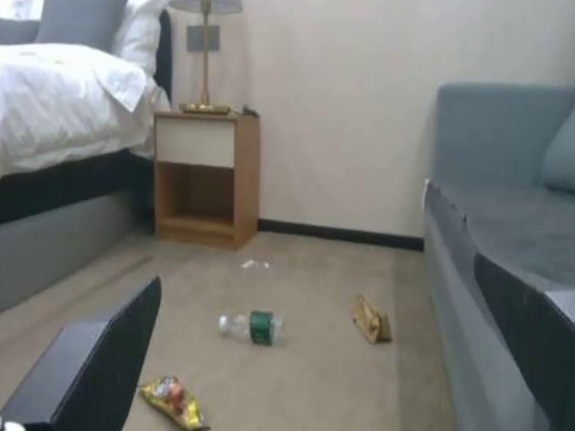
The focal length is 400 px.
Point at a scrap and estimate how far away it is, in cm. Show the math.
Position in the image: (371, 320)
Endpoints: (355, 302), (389, 341)
Span in the image = sqrt((389 - 355)^2 + (341 - 302)^2) = 52 px
Actual span ≈ 15.7 cm
Depth = focal length * actual span / span in the image = 400 * 15.7 / 52 = 120.8 cm
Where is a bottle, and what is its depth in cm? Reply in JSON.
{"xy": [254, 325], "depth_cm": 104.2}
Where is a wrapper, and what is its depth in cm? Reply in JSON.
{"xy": [173, 401], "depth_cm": 80.8}
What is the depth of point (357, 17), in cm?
177.2
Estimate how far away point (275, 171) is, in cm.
198.2
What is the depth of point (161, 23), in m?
1.939
